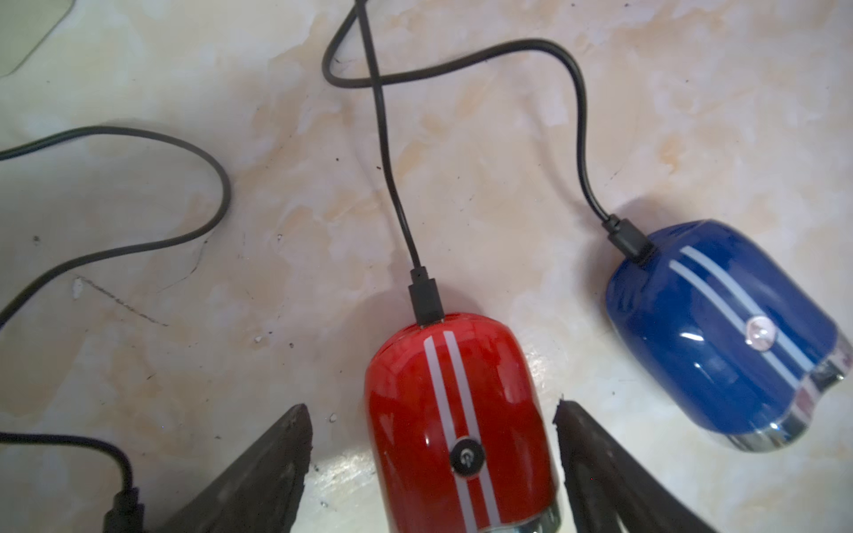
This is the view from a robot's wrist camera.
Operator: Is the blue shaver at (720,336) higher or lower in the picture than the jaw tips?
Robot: The blue shaver at (720,336) is higher in the picture.
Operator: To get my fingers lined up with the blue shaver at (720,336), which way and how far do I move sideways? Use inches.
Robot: Looks like 3.7 in right.
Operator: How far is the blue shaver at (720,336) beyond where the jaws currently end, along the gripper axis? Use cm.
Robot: 1.2 cm forward.
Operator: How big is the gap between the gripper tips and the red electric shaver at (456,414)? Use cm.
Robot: roughly 1.9 cm
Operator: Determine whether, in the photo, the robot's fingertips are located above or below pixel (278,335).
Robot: In the photo, the robot's fingertips are below pixel (278,335).
